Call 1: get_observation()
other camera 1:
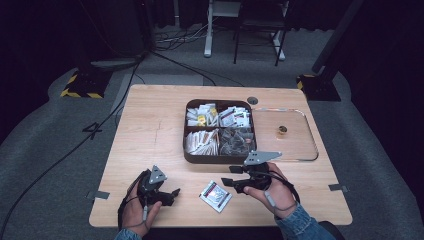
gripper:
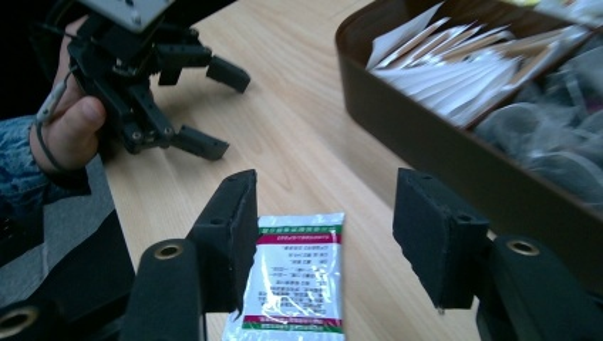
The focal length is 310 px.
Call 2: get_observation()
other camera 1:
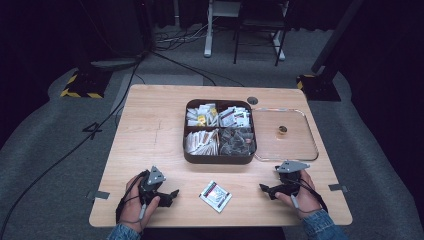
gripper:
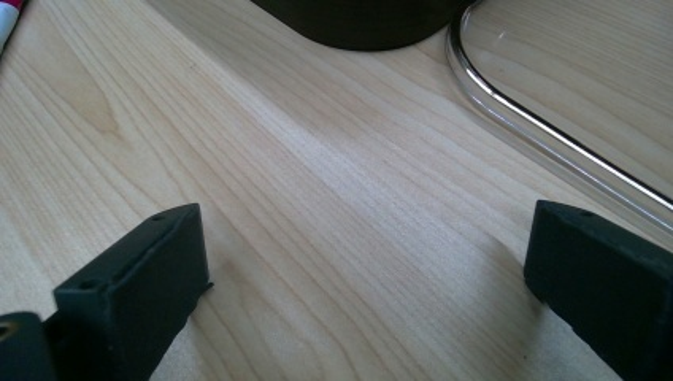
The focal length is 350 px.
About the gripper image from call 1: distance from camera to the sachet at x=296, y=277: 188 millimeters
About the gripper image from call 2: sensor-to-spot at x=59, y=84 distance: 130 millimeters
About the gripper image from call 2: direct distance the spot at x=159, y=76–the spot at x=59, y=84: 37 millimeters
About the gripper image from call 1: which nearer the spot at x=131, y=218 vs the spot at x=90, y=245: the spot at x=131, y=218
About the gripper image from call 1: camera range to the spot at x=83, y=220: 1058 millimeters
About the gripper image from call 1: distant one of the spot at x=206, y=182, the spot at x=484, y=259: the spot at x=206, y=182
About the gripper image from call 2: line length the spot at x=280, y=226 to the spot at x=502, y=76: 101 millimeters
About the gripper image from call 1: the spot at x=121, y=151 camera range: 297 millimeters
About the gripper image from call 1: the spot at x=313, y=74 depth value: 304 millimeters
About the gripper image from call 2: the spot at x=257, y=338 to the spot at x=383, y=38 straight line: 113 millimeters
